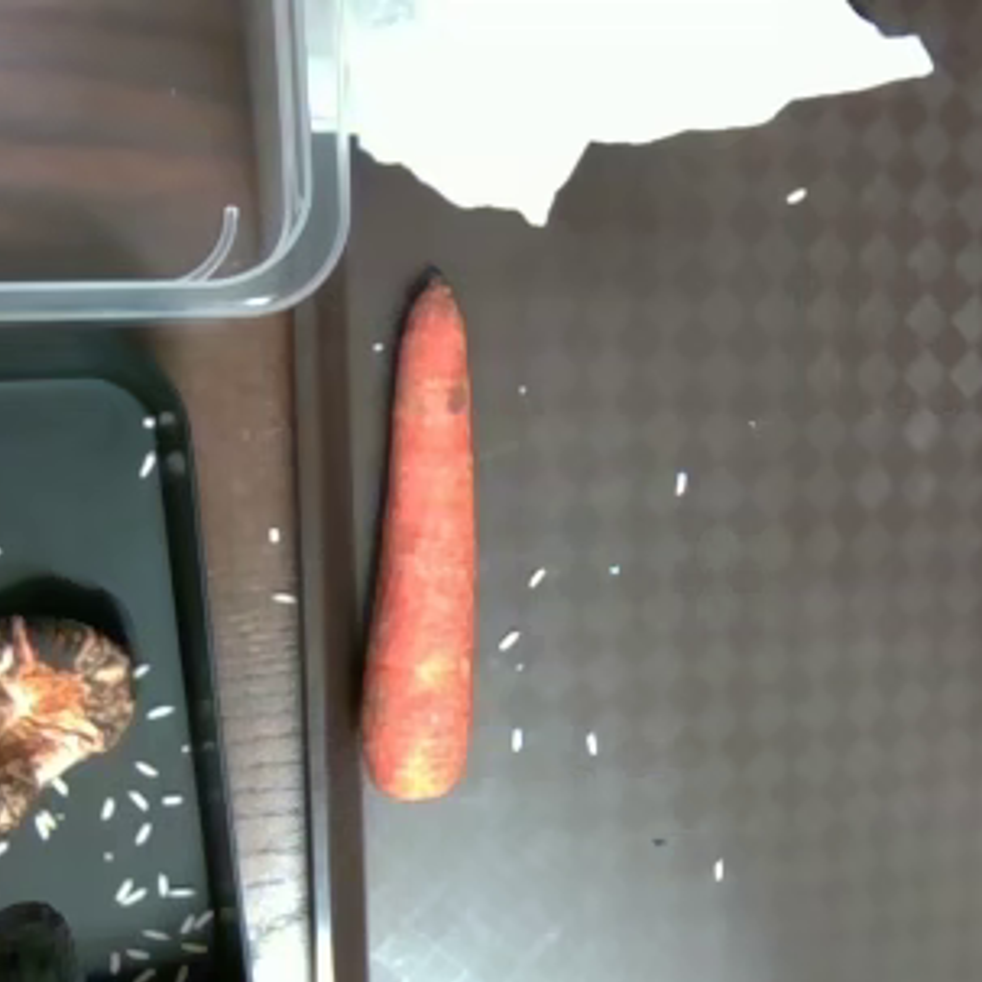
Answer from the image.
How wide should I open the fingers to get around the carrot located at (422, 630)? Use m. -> 0.024
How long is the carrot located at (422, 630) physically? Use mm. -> 141
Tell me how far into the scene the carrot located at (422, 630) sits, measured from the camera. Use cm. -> 27.6
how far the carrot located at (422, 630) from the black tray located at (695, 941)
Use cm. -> 14.1
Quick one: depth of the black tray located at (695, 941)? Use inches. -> 13.2
